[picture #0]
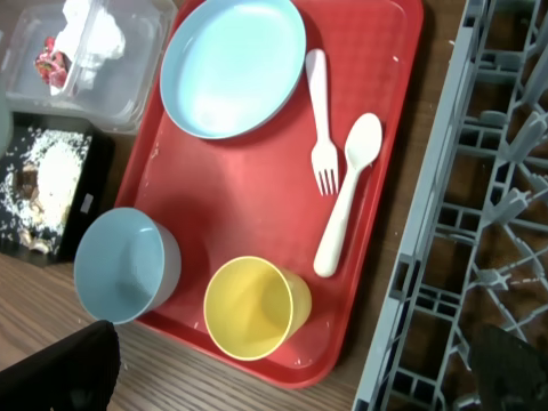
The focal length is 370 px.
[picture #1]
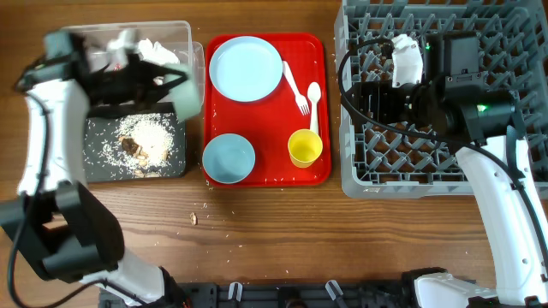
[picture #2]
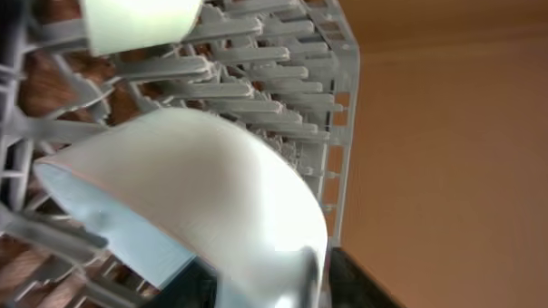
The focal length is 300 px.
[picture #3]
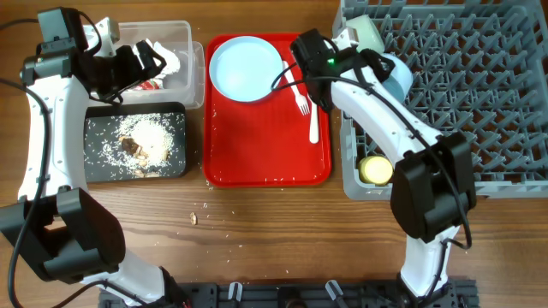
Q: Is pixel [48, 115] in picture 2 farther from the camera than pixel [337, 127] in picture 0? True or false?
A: false
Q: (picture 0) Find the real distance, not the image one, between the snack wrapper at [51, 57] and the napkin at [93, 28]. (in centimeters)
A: 17.0
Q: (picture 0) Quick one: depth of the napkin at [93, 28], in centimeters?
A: 40.6
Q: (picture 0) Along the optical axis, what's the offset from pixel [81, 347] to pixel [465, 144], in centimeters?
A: 23.0
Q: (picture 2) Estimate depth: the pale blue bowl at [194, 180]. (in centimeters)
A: 8.7
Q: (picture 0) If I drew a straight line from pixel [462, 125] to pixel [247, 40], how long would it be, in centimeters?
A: 26.2
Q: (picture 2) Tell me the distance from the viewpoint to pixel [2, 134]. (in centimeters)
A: 15.5
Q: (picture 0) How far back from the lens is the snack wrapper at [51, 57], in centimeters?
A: 52.9
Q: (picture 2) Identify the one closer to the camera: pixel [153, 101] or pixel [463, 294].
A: pixel [153, 101]
